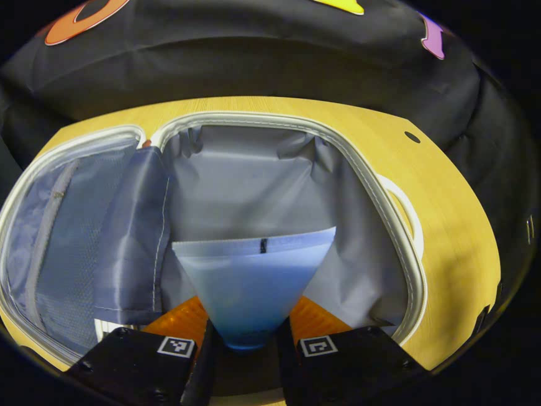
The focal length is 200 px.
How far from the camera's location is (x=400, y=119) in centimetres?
48.2

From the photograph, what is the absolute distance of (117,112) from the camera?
31.7cm

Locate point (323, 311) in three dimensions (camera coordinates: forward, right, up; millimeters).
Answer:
(100, 34, -75)

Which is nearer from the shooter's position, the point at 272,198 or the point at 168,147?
the point at 168,147

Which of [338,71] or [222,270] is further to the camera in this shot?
[338,71]

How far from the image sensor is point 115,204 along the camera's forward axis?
0.355ft

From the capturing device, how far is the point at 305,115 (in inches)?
14.44

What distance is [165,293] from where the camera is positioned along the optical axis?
0.12m

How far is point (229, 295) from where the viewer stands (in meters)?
0.07

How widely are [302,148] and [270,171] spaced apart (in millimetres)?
53

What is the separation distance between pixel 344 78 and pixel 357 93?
0.223ft

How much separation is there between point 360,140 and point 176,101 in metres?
0.40

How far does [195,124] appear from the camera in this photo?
0.19 metres

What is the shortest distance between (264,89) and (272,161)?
271 millimetres

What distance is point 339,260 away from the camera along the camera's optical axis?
177mm

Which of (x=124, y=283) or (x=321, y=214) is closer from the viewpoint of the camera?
(x=124, y=283)

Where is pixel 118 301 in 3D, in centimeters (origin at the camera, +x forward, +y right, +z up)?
(7.1, -8.2, -6.3)
